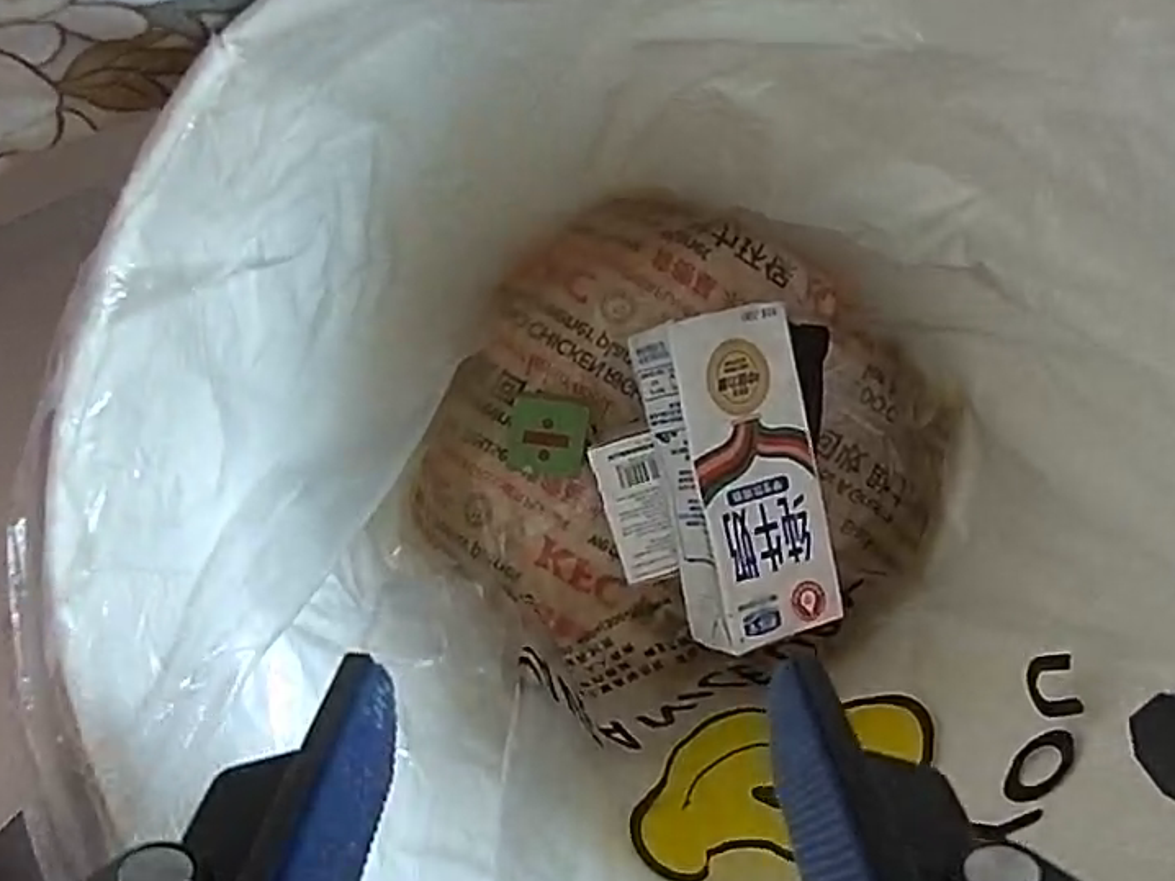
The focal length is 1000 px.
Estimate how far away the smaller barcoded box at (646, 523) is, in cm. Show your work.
Real size ≈ 5.7 cm
Edge pixels: (622, 438), (662, 581)
Apparent size = √((662 − 622)² + (581 − 438)²) = 148 px
Depth = focal length × real size ÷ apparent size = 1000 × 5.7 ÷ 148 = 38.5 cm
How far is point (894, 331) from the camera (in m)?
0.380
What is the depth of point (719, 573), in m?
0.346
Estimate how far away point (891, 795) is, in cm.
9.2
